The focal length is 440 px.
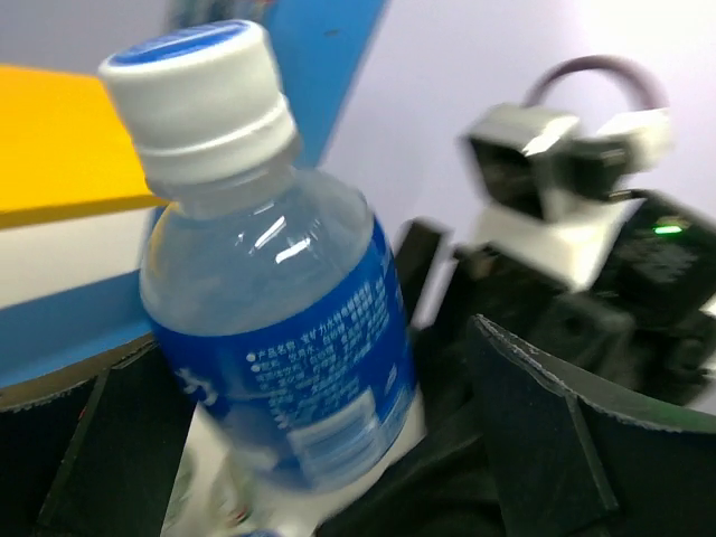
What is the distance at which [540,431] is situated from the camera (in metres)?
0.090

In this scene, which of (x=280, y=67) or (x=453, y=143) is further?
(x=453, y=143)

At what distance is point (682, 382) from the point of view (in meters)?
0.242

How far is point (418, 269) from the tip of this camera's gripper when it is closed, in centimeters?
6.8

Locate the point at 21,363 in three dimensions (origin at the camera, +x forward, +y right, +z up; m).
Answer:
(0.440, -0.340, -0.093)

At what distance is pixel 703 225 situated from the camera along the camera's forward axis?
19.0 cm

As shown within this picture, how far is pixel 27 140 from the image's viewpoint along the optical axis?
0.911 feet

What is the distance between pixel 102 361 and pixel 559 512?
10.0cm

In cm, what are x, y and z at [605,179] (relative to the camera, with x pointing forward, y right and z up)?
(16.3, 9.3, 3.4)

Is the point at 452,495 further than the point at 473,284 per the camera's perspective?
No

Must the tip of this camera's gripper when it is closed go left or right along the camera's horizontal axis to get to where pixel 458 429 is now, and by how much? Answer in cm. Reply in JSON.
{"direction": "right", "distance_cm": 4.1}

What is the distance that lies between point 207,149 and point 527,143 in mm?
121

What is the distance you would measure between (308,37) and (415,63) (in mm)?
374

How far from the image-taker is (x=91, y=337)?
1.640 ft

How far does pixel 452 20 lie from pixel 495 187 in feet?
2.045

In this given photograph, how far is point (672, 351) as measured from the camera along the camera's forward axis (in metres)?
0.241

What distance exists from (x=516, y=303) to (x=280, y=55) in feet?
1.214

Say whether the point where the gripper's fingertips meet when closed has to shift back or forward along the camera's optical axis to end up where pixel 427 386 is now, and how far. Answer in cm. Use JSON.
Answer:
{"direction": "forward", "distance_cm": 5.9}

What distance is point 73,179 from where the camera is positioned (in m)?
0.264

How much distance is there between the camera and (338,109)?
420 millimetres

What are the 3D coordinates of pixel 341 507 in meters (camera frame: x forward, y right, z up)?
(0.144, -0.005, -0.078)

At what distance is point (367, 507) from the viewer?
141 mm

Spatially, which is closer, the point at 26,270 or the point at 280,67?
the point at 280,67

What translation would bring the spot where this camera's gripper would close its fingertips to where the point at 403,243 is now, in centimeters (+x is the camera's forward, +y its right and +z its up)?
(6.2, 2.9, 3.1)

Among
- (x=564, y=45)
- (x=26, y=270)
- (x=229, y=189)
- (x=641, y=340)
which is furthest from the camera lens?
(x=564, y=45)

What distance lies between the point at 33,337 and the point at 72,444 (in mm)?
494

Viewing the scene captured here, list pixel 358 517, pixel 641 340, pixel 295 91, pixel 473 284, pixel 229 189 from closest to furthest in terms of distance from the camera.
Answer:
pixel 229 189 < pixel 358 517 < pixel 473 284 < pixel 641 340 < pixel 295 91
